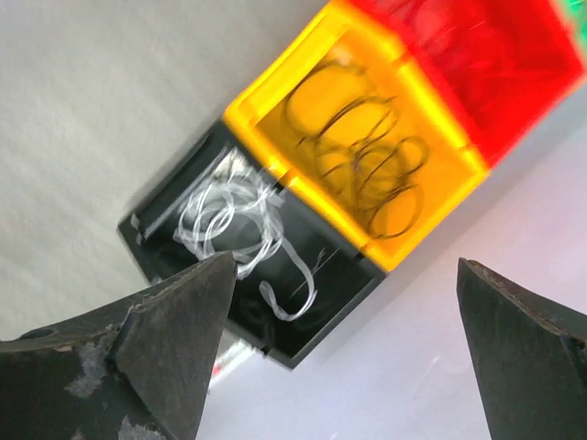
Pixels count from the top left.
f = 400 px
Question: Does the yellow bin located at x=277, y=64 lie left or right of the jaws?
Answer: With the gripper as reference, the yellow bin located at x=277, y=64 sits to the left.

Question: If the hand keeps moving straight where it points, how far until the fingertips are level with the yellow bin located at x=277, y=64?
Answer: In the pointing direction, the distance still to close between the jaws and the yellow bin located at x=277, y=64 is 19.5 cm.

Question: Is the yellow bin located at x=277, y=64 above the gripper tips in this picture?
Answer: Yes.

